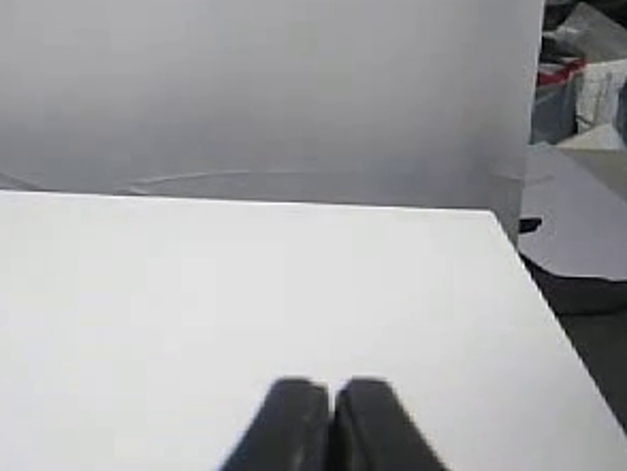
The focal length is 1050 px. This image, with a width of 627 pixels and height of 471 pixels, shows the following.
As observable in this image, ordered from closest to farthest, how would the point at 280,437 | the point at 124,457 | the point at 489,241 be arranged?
the point at 280,437
the point at 124,457
the point at 489,241

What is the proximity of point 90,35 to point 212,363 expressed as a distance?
347mm

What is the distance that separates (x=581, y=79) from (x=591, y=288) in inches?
66.52

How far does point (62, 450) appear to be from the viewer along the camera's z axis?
0.467 meters

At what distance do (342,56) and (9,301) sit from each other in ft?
1.111

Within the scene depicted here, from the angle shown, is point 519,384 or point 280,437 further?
point 519,384

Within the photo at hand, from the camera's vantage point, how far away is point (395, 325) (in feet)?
1.964

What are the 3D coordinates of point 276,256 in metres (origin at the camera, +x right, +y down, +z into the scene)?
(-0.024, 0.013, 0.662)

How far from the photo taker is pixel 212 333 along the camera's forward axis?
1.867ft

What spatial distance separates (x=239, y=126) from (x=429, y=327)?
0.290 metres

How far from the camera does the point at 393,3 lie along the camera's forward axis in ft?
2.569

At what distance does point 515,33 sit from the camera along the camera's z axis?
0.789 metres

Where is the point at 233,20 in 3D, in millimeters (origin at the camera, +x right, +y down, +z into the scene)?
(-60, -162, 789)

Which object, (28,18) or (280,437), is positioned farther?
(28,18)

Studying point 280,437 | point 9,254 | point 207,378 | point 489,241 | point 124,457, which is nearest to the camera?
point 280,437

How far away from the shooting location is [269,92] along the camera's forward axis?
2.664ft

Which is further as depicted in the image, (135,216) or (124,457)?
(135,216)

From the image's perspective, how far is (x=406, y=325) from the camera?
1.968ft

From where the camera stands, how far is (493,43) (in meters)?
0.792

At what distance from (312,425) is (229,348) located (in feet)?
1.503

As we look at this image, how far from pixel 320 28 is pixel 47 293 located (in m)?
0.315

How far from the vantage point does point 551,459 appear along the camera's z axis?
19.52 inches

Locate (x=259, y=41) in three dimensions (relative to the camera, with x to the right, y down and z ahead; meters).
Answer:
(-0.041, -0.148, 0.796)
